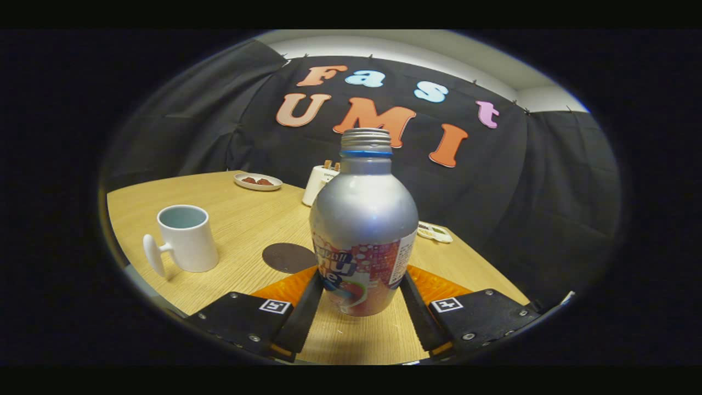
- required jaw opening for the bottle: 6.4 cm
